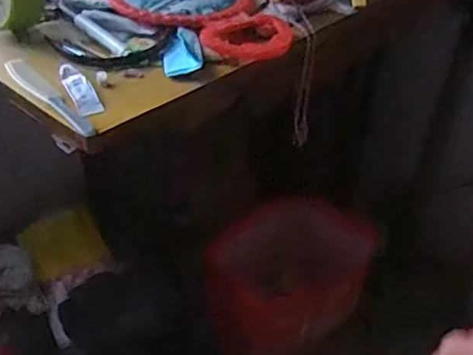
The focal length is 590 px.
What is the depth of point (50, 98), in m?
0.585
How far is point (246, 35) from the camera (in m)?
0.649
